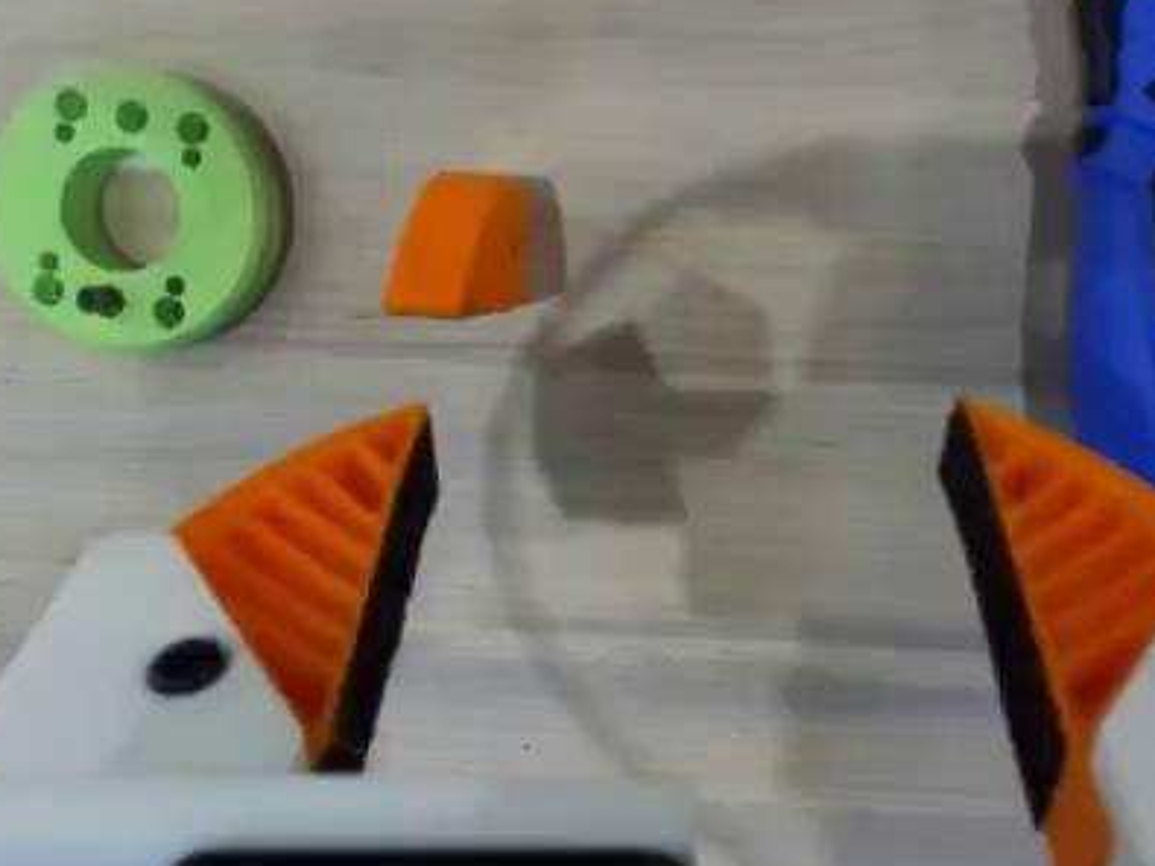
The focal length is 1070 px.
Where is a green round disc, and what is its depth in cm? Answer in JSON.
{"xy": [118, 115], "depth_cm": 32.9}
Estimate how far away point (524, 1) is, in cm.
34.3
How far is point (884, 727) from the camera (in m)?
0.36
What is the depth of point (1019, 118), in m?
0.34
